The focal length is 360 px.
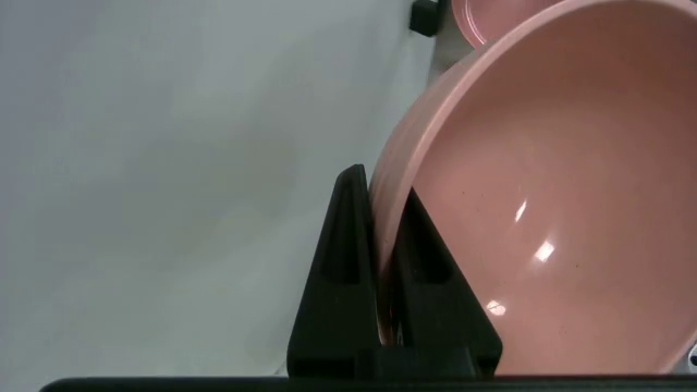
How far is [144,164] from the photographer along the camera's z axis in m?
0.166

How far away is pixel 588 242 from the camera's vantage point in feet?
0.523

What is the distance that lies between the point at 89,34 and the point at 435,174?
132 millimetres

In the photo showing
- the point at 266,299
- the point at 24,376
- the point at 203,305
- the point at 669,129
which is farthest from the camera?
the point at 266,299

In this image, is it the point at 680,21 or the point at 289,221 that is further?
the point at 289,221

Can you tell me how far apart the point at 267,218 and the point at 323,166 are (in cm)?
6.2

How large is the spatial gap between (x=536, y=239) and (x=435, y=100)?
0.103m

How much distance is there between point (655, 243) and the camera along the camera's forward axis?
0.150 meters

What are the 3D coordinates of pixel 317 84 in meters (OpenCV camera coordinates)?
(-0.020, -0.073, 0.227)

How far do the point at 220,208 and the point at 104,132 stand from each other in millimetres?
91

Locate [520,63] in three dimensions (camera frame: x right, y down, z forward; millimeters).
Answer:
(57, -45, 119)

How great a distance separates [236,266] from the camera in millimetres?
282

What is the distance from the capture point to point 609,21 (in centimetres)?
10.4

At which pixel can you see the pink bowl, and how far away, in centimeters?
(545, 186), 15.8 centimeters

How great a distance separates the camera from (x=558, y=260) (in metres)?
0.163

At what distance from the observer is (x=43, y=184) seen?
0.451 ft

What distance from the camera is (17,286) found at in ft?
0.505

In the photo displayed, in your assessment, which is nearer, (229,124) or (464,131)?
(464,131)
